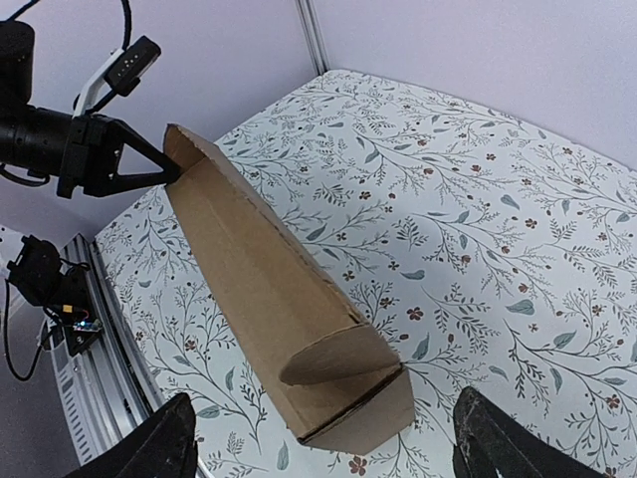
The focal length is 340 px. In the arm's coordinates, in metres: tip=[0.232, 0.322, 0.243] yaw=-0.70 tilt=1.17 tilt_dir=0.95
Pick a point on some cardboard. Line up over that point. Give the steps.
Cardboard: pixel (334, 380)
Going straight down, the gripper lands at: (369, 460)
Gap right in the image ≈ -0.005 m
Gap up in the image ≈ 0.027 m
Image right, in the arm's axes = (cos(yaw), sin(yaw)) = (cos(-0.70), sin(-0.70)) = (0.765, -0.644)
Image up, in the arm's axes = (-sin(yaw), cos(yaw)) = (0.644, 0.765)
Move = gap right × image right + gap up × image up = -0.005 × (0.765, -0.644) + 0.027 × (0.644, 0.765) = (0.014, 0.024) m
New position = tip + move = (0.232, 0.322) + (0.014, 0.024) = (0.246, 0.346) m
Distance to move = √(0.014² + 0.024²) = 0.028 m
Lined up before the move (within 0.02 m)? 0.028 ≥ 0.02, so no
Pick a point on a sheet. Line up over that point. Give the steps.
Sheet: pixel (474, 231)
Going straight down, the gripper lands at: (369, 460)
Gap right in the image ≈ 0.157 m
Gap up in the image ≈ 0.246 m
Image right, in the arm's axes = (cos(yaw), sin(yaw)) = (cos(-0.70), sin(-0.70)) = (0.765, -0.644)
Image up, in the arm's axes = (-sin(yaw), cos(yaw)) = (0.644, 0.765)
Move = gap right × image right + gap up × image up = 0.157 × (0.765, -0.644) + 0.246 × (0.644, 0.765) = (0.279, 0.087) m
New position = tip + move = (0.232, 0.322) + (0.279, 0.087) = (0.511, 0.409) m
Distance to move = √(0.279² + 0.087²) = 0.292 m
Lined up before the move (within 0.02 m)? 0.292 ≥ 0.02, so no
